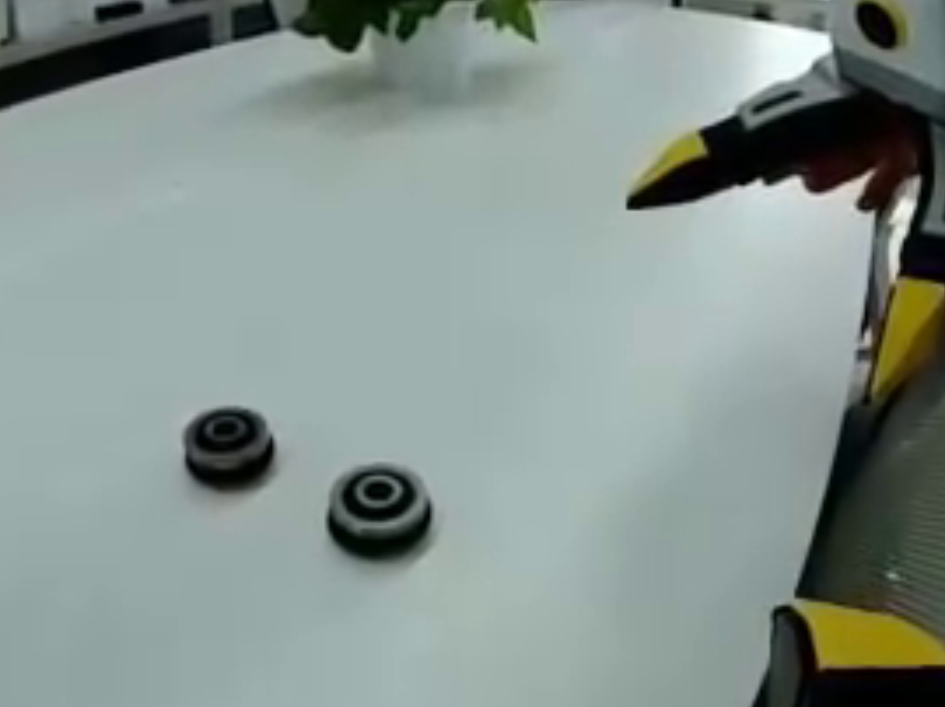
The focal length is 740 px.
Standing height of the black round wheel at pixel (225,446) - 2.2 cm.
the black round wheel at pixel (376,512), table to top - 2.2 cm.
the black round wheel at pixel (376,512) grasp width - 4.3 cm.
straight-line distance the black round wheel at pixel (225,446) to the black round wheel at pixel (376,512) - 8.4 cm.
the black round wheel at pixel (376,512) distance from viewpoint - 30.0 cm.
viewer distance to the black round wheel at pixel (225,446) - 33.9 cm.
